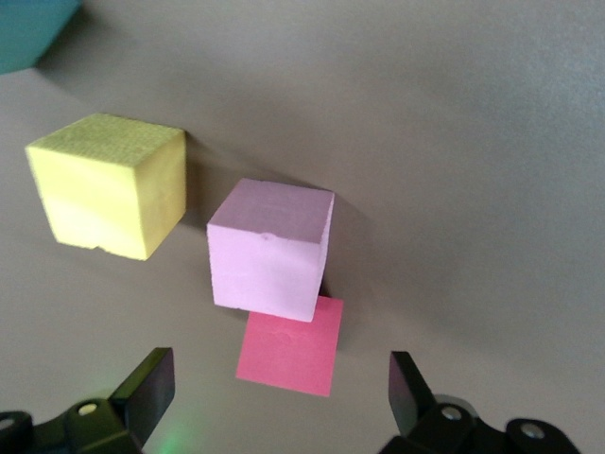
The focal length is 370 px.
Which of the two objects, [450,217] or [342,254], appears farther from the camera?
[342,254]

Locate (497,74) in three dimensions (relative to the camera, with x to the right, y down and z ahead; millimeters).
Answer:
(99, -80, 186)

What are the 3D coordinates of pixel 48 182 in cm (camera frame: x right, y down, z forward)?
(-13.9, -2.7, 19.7)

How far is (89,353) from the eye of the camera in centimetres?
39.0

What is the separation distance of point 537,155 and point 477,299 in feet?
0.366

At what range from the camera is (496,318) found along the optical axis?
0.274 metres

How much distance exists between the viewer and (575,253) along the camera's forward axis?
9.23 inches

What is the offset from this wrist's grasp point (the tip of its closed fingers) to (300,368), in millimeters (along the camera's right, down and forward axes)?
(7, 25, 68)

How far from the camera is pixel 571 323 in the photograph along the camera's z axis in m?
0.266

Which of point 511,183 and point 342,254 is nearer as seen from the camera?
point 511,183

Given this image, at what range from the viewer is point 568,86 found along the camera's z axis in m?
0.184

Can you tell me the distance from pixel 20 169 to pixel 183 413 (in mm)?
312

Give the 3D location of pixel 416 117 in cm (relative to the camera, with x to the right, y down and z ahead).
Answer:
(6.2, -6.4, 20.5)

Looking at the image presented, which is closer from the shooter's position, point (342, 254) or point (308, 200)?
point (308, 200)

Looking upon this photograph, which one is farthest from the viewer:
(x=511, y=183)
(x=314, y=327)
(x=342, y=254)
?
(x=342, y=254)

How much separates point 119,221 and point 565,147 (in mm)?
251

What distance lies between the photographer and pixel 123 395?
11.5 cm

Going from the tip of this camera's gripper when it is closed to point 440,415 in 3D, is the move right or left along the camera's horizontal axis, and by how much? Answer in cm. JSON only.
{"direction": "right", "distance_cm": 4.9}

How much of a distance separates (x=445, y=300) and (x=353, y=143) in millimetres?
140

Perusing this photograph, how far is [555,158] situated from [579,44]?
2.27 inches

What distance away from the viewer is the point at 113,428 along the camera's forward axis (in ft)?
0.307

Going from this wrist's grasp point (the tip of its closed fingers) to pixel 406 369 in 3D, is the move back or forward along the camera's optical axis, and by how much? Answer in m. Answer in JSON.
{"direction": "back", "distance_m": 0.032}

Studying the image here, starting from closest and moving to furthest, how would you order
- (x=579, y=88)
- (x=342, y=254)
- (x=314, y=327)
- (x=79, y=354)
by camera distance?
(x=579, y=88) → (x=314, y=327) → (x=342, y=254) → (x=79, y=354)

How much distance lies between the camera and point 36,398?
0.465m

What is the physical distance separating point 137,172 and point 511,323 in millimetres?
276

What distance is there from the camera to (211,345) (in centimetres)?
34.8

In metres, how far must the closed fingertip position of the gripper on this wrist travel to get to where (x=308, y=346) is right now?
0.072
